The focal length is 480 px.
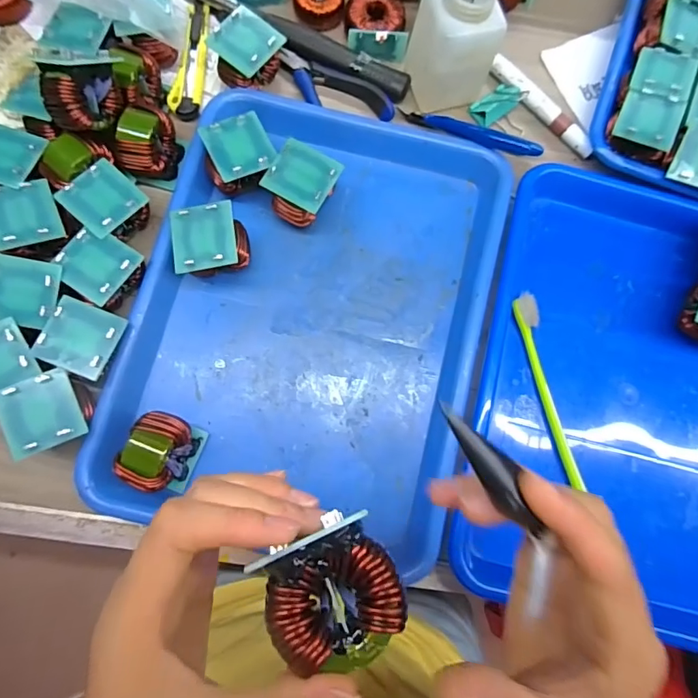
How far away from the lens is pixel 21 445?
0.976 ft

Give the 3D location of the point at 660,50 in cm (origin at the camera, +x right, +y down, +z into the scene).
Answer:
(25.7, -24.6, 39.6)

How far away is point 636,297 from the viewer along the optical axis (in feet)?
1.293

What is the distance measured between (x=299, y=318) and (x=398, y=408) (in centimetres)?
10.3

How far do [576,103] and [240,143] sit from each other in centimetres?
30.5

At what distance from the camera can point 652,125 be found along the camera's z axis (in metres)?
0.379

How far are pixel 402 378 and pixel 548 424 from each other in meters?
0.117

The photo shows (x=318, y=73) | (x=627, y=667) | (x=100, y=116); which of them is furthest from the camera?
(x=318, y=73)

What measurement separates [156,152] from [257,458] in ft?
0.788

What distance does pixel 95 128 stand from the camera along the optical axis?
338mm

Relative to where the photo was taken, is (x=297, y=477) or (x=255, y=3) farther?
(x=255, y=3)

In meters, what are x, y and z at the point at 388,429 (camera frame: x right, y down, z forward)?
(0.029, 0.060, 0.357)

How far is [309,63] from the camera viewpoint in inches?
16.15

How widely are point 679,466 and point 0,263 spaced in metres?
0.512

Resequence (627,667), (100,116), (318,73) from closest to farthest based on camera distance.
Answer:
(627,667) < (100,116) < (318,73)

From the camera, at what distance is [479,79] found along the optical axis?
15.51 inches

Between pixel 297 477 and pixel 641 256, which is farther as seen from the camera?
pixel 641 256

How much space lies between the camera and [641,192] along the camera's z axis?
1.307ft

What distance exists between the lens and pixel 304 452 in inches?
13.82

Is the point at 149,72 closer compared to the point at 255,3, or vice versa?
the point at 149,72

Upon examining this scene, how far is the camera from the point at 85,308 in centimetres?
32.2

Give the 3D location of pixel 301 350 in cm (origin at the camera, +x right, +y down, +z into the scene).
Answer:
(-3.7, 0.1, 36.6)

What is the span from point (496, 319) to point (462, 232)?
3.20 inches
